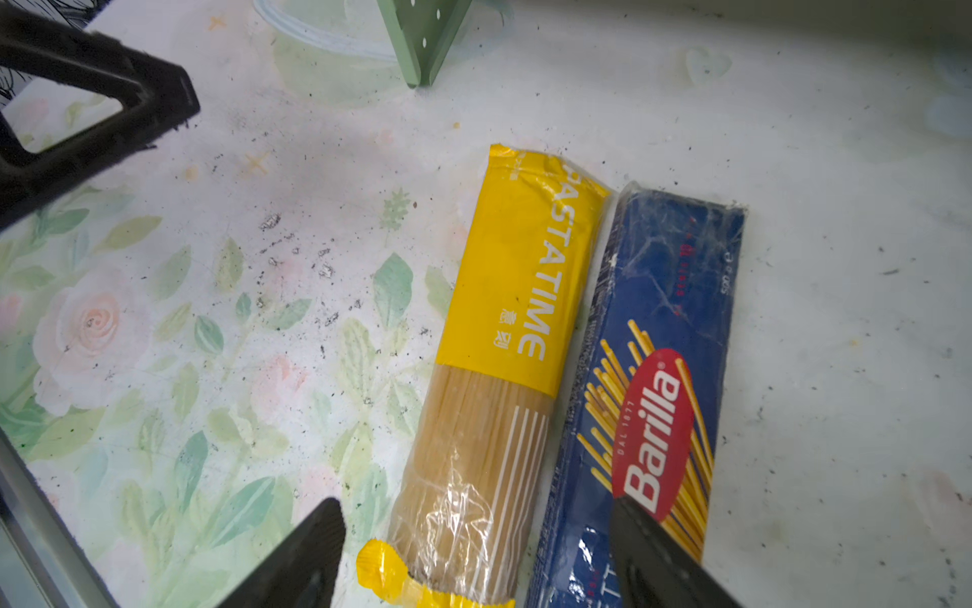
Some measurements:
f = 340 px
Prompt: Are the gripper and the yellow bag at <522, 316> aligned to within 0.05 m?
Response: Yes

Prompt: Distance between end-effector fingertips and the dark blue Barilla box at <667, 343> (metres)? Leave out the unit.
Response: 0.133

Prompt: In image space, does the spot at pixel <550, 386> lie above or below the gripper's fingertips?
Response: Above

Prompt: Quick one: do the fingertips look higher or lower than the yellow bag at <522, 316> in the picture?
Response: Lower

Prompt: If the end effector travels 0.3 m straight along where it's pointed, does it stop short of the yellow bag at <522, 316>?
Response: No

